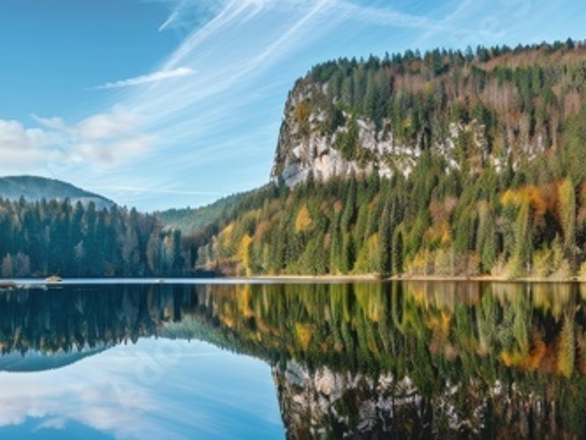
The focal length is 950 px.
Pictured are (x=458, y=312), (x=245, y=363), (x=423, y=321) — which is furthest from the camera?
(x=458, y=312)

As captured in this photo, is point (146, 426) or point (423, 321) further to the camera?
point (423, 321)

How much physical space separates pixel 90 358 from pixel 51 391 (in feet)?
26.8

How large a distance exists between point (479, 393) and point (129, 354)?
561 inches

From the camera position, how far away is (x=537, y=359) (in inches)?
1130

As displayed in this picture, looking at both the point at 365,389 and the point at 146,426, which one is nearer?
the point at 146,426

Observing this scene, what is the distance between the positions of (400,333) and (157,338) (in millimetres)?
9677

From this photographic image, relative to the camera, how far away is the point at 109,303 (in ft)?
235

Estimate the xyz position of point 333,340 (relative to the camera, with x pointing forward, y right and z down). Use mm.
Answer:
(35229, 1325, 4347)

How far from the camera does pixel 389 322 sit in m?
44.1

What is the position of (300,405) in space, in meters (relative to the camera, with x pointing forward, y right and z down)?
(21.22, 0.09, 4.06)

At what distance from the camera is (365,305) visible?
61918 millimetres

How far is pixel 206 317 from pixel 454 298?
93.5ft

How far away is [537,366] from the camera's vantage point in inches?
1063

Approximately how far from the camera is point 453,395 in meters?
22.3

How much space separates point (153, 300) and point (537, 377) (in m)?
56.3

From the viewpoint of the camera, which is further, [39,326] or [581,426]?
[39,326]

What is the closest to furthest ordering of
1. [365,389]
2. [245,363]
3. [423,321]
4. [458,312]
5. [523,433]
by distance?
1. [523,433]
2. [365,389]
3. [245,363]
4. [423,321]
5. [458,312]

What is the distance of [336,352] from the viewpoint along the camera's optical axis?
1210 inches

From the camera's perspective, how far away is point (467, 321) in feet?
149

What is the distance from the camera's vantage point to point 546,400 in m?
21.6

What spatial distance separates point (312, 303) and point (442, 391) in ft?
143

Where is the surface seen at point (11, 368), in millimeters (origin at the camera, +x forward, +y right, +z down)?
(28370, -8681, 4641)
